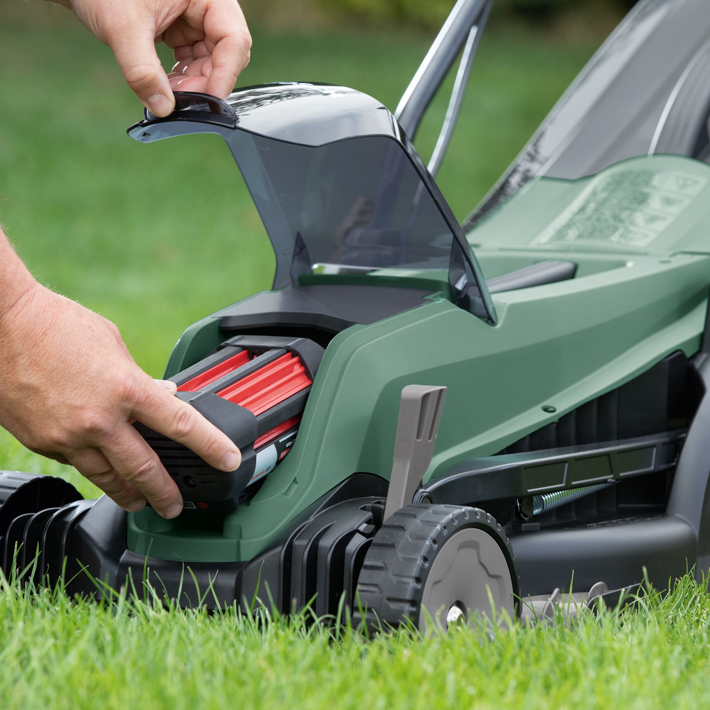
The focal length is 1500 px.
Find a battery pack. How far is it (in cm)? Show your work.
Position in the image: (242, 413)
Edges: (184, 505), (290, 338)
Span in the image = sqrt((290 - 184)^2 + (505 - 338)^2) = 198 px
Real span: about 13.1 cm
Depth = focal length * real span / span in the image = 1500 * 13.1 / 198 = 99.2 cm
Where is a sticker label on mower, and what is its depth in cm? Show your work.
Position in the image: (624, 207)
Edges: (531, 241), (706, 181)
Span in the image = sqrt((706 - 531)^2 + (241 - 181)^2) = 185 px
Real span: about 16.7 cm
Depth = focal length * real span / span in the image = 1500 * 16.7 / 185 = 135.4 cm
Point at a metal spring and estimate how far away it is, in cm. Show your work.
Position in the image: (561, 497)
Edges: (518, 509), (613, 482)
Span in the image = sqrt((613 - 518)^2 + (509 - 482)^2) = 99 px
Real span: about 7.5 cm
Depth = focal length * real span / span in the image = 1500 * 7.5 / 99 = 113.6 cm
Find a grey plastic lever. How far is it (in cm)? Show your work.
Position in the image: (413, 441)
Edges: (386, 518), (427, 386)
Span in the image = sqrt((427 - 386)^2 + (518 - 386)^2) = 138 px
Real span: about 9.0 cm
Depth = focal length * real span / span in the image = 1500 * 9.0 / 138 = 97.8 cm
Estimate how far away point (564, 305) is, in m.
1.16
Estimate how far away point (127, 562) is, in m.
1.00
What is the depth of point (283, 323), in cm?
106.7
